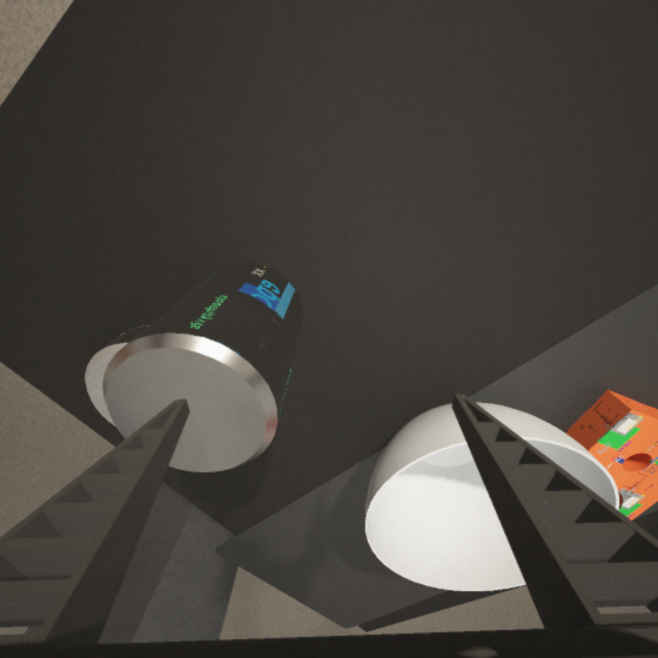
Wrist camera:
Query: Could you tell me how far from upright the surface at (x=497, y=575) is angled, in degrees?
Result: 5
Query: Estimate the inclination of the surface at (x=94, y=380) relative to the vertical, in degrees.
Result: 89
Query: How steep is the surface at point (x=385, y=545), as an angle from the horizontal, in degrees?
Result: 82
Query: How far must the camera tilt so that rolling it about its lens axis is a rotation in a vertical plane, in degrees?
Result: 64
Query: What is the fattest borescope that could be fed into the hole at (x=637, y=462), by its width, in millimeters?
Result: 21
